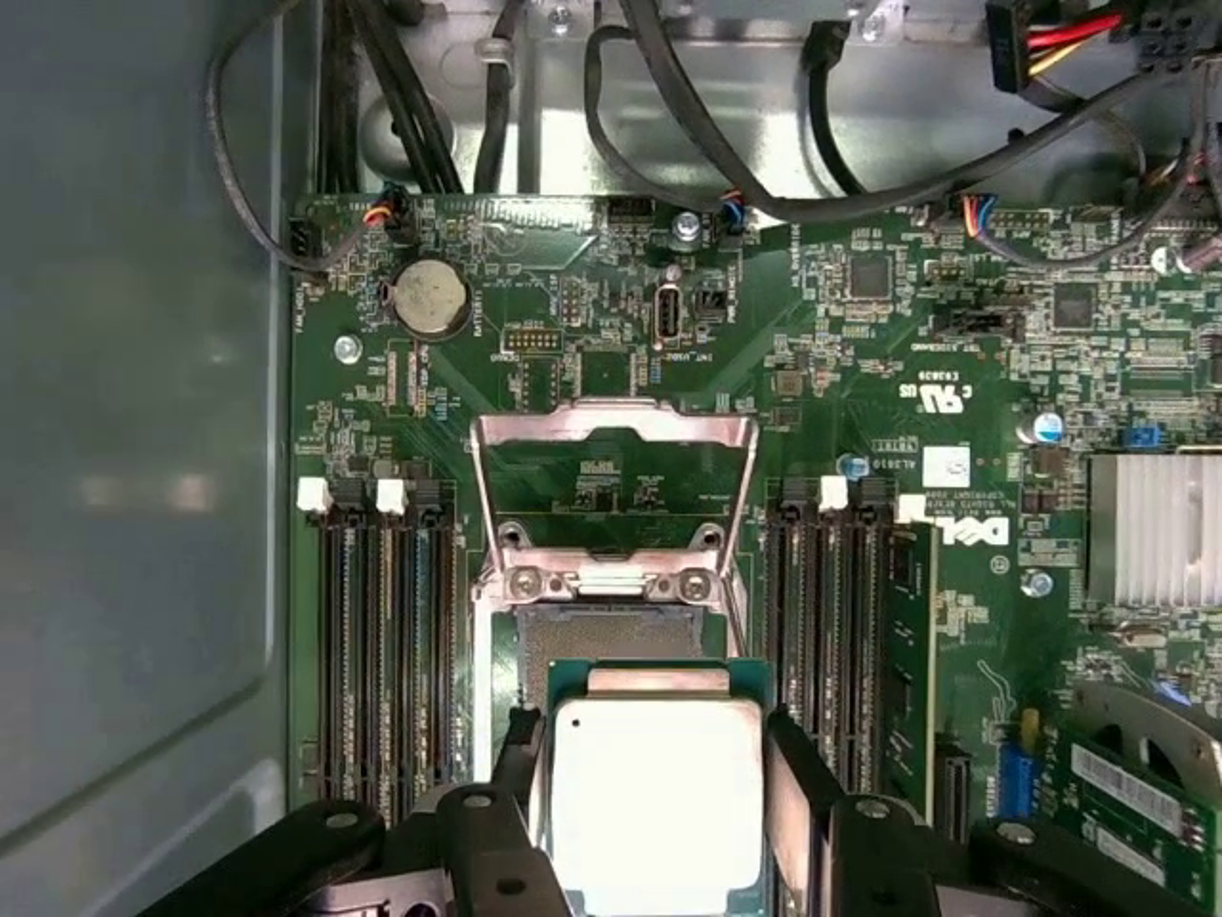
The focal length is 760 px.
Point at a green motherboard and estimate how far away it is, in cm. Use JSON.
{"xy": [930, 390], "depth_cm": 21.2}
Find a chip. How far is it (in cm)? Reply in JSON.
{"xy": [867, 268], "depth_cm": 21.2}
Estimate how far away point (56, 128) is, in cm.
12.0
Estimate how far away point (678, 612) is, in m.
0.208
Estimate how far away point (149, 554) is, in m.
0.151
